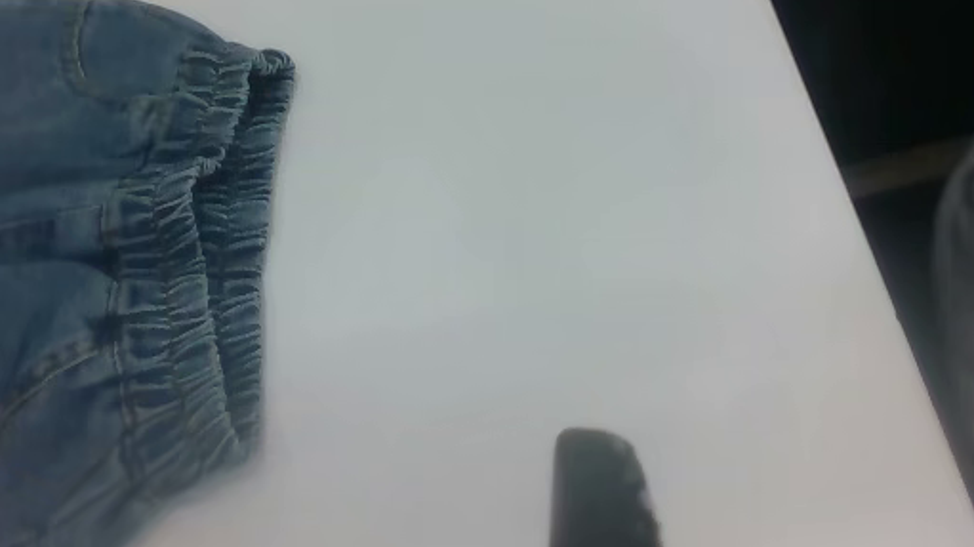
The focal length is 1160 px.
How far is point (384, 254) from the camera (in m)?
0.518
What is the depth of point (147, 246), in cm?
53.5
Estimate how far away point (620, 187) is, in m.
0.521
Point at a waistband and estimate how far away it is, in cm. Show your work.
Position in the image: (197, 275)
Edges: (111, 255), (259, 269)
Apparent size = √((259 − 111)² + (269 − 255)²) = 149 px
Actual size ≈ 7.1 cm
Distance = focal length × actual size / apparent size = 1160 × 7.1 / 149 = 55.3 cm
